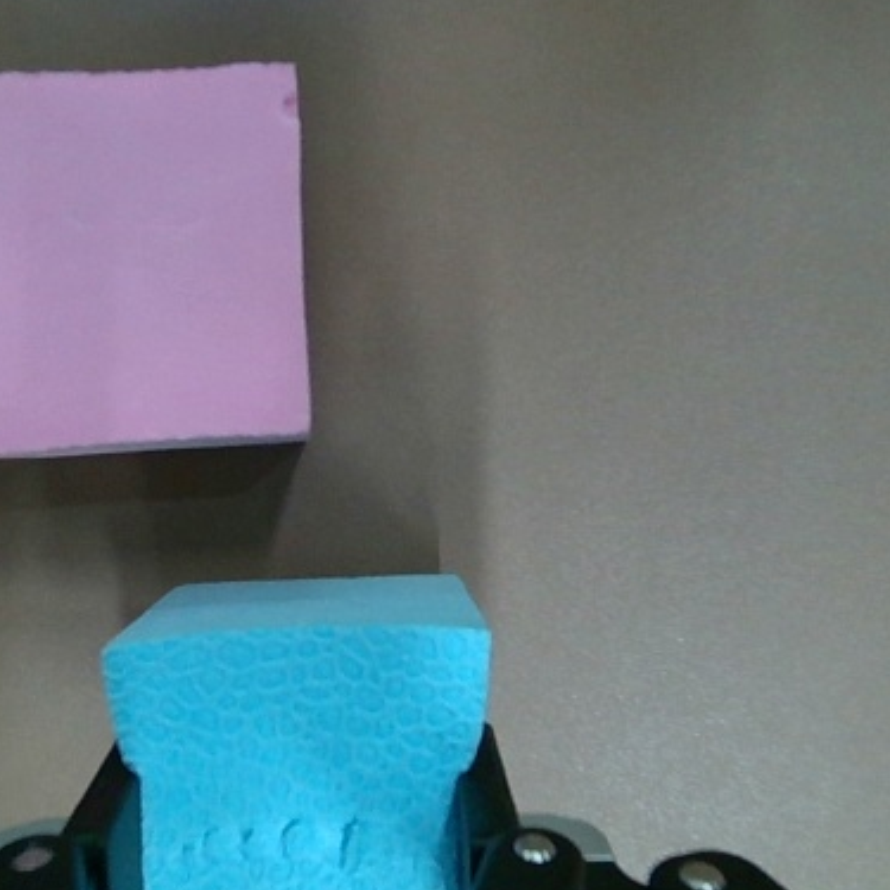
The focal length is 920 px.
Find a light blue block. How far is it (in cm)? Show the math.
Position in the image: (297, 715)
Edge pixels: (143, 787), (452, 787)
Size in pixels = 452 - 143 = 309 px
Physical size ≈ 4.4 cm
Depth = focal length × physical size / size in pixels = 920 × 4.4 / 309 = 13.1 cm
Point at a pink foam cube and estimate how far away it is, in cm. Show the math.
Position in the image: (117, 210)
Edge pixels: (112, 74), (127, 449)
Size in pixels = √((127 - 112)² + (449 - 74)²) = 375 px
Physical size ≈ 6.3 cm
Depth = focal length × physical size / size in pixels = 920 × 6.3 / 375 = 15.5 cm
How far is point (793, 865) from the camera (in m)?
0.204
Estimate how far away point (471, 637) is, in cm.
13.2
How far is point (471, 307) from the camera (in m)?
0.211
